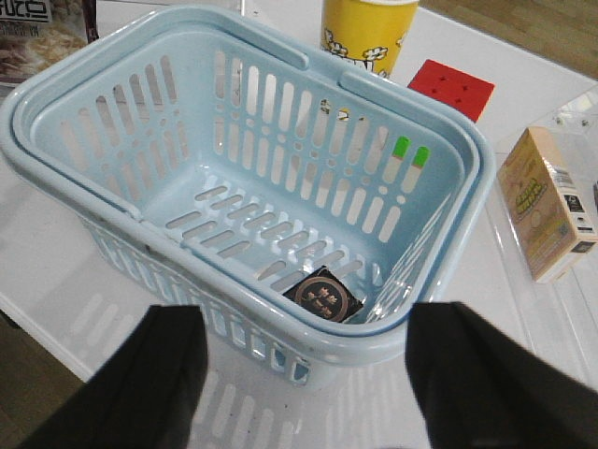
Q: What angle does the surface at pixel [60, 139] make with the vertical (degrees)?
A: 5
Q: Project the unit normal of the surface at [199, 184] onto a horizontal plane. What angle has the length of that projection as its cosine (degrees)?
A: 85
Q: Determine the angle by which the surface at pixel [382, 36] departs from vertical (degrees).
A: 5
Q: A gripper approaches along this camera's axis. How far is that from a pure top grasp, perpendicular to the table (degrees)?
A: 36
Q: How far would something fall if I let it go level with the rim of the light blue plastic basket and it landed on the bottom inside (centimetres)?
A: 17.9
